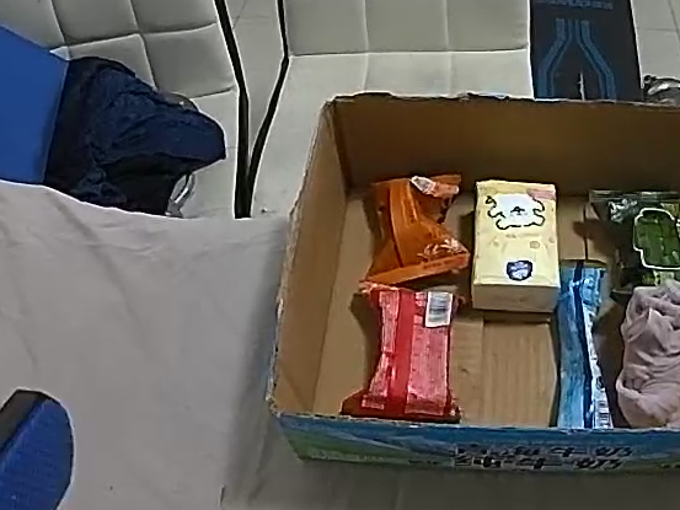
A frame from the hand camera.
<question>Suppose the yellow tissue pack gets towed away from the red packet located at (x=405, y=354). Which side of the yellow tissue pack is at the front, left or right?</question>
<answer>Right</answer>
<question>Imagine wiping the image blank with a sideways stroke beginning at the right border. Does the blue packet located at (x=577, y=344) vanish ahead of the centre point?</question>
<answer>Yes</answer>
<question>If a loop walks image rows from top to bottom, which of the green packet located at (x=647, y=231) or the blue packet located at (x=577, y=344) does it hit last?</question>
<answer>The blue packet</answer>
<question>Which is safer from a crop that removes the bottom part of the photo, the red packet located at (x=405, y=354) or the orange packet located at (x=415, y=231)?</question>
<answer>The orange packet</answer>
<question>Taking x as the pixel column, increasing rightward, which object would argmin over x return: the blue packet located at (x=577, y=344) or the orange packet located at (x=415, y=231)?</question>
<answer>The orange packet</answer>
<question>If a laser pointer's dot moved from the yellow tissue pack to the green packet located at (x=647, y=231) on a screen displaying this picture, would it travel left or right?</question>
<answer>Right</answer>
